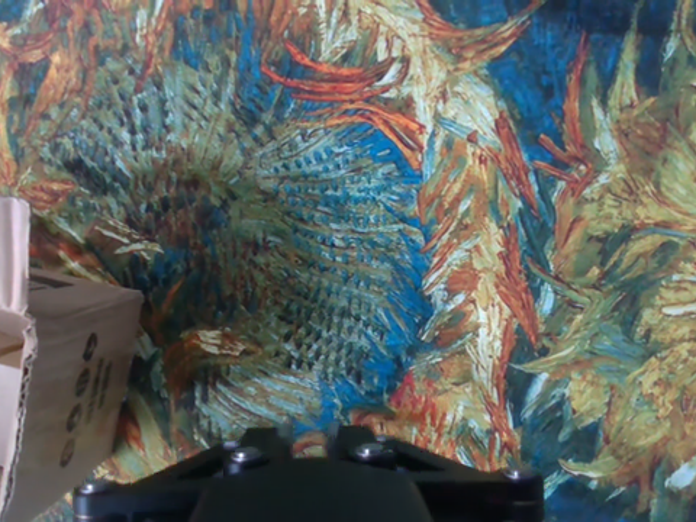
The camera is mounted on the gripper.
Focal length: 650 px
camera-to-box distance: 0.31 m
